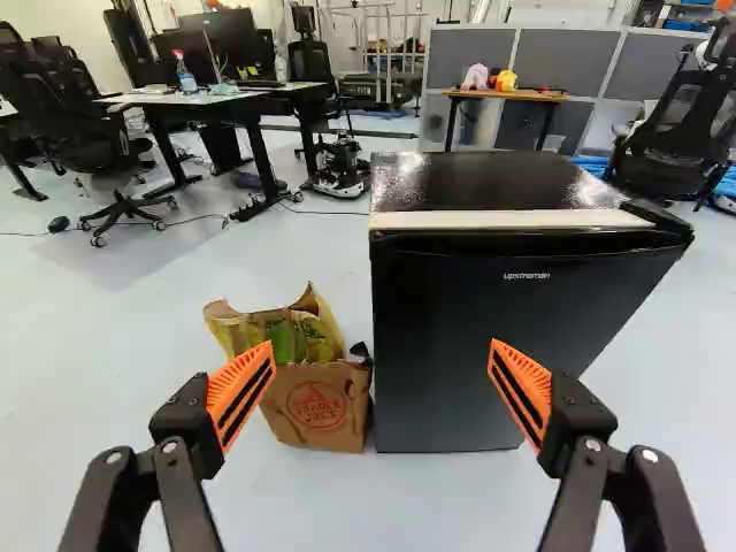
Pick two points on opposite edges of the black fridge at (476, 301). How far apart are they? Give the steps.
Actual span ≈ 44.0 cm
Opposite edges: (373, 301), (642, 301)
Span in the image = 642 - 373 = 269 px
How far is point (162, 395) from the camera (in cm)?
102.1
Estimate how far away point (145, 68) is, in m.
3.12
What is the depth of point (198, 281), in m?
1.54
